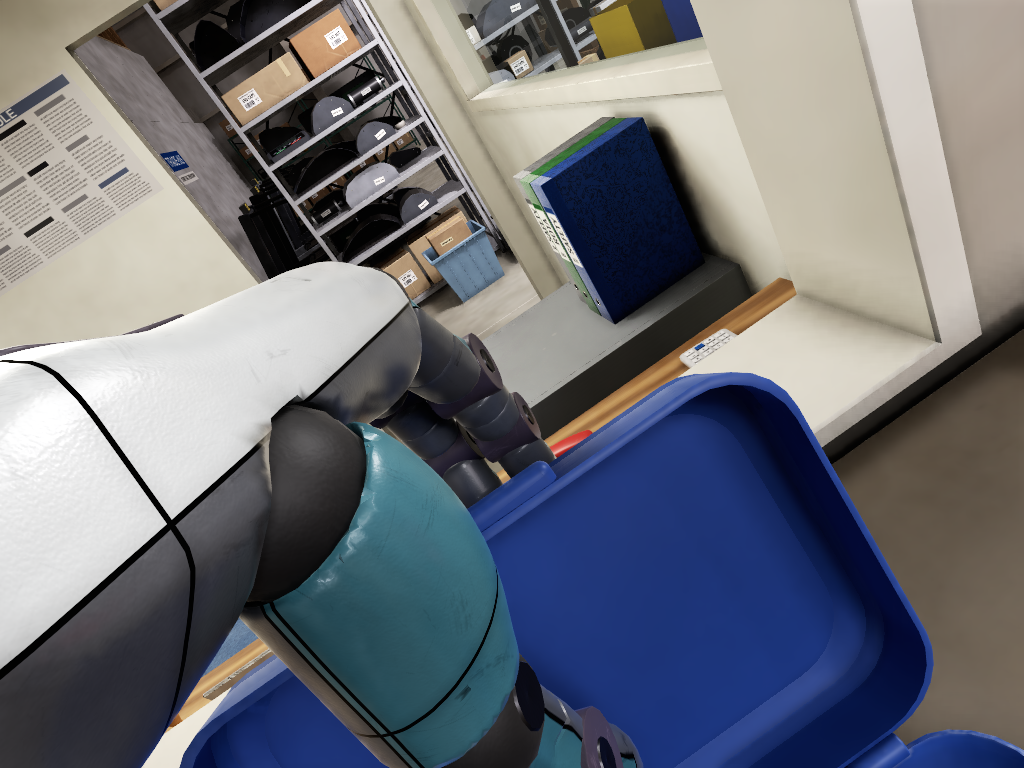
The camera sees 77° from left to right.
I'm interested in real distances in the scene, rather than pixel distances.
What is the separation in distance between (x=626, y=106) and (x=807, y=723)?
55.79 inches

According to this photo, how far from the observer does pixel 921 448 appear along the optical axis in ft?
1.131

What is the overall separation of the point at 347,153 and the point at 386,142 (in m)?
0.413

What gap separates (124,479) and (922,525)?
34.4 cm

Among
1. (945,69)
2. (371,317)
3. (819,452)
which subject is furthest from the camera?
(945,69)

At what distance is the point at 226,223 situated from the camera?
863.7cm

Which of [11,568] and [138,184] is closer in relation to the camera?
[11,568]

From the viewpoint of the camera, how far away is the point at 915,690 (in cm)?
21.2

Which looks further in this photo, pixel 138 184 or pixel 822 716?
pixel 138 184

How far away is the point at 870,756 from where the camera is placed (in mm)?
210

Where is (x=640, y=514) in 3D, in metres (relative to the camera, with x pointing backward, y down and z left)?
(-0.217, 0.044, -0.043)

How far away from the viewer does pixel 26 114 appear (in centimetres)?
239.2

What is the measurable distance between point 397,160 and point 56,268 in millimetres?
2636

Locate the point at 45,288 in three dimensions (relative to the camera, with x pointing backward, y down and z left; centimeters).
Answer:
(-260.8, -38.4, 187.7)

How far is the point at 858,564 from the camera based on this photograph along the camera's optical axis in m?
0.219

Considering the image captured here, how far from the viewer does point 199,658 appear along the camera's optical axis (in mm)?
78

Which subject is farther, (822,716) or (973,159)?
(973,159)

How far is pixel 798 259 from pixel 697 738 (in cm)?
32.9

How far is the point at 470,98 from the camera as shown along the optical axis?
261.0 centimetres

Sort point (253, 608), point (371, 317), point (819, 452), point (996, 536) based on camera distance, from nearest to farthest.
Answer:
point (253, 608) < point (371, 317) < point (819, 452) < point (996, 536)

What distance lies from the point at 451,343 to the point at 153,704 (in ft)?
0.406

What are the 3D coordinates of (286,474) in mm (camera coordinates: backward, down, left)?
(-90, 13, 31)

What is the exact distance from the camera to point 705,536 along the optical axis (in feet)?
0.726
